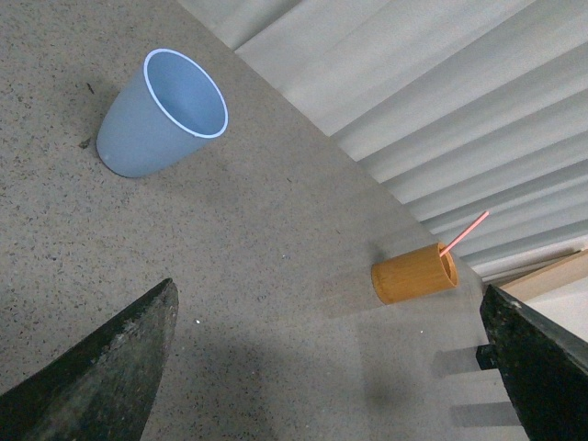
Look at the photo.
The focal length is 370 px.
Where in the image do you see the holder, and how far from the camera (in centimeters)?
(413, 274), 60.7 centimetres
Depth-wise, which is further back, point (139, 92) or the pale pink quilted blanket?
I can't answer that: there isn't a pale pink quilted blanket in the photo.
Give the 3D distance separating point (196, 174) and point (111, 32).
about 17.2 centimetres
